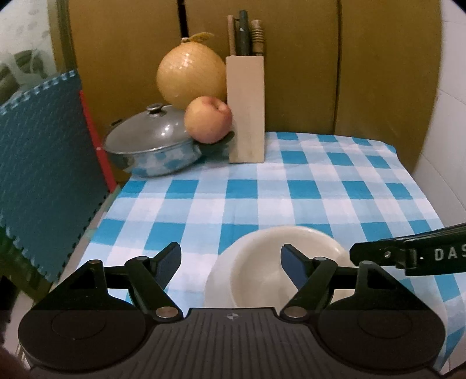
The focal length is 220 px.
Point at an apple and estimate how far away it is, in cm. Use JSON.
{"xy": [207, 119], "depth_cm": 32.7}
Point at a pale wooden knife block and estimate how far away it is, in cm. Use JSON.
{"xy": [246, 110], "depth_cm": 39.9}
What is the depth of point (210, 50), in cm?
36.9
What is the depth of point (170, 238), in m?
0.32
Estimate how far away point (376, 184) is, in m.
0.39
